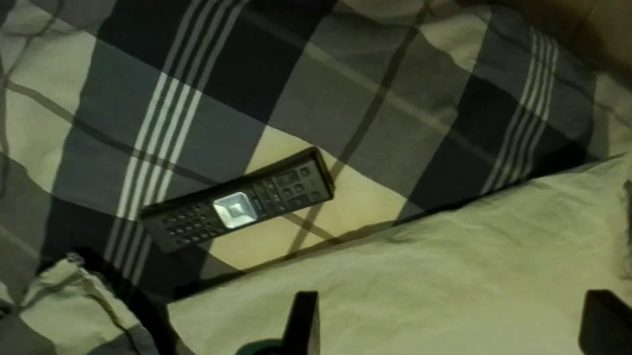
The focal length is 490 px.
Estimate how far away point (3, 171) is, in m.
0.508
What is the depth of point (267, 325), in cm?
51.2
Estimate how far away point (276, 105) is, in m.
0.443
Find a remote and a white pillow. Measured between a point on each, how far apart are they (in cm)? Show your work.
Remote: pixel (238, 201), depth ~ 47.0 cm
White pillow: pixel (499, 254), depth ~ 46.9 cm
Offset in the image plane ~ 25.5 cm
Depth offset = 47.0 - 46.9 = 0.1 cm
Straight-line distance = sqrt(offset in the image plane**2 + depth offset**2) = sqrt(25.5**2 + 0.1**2) = 25.5 cm
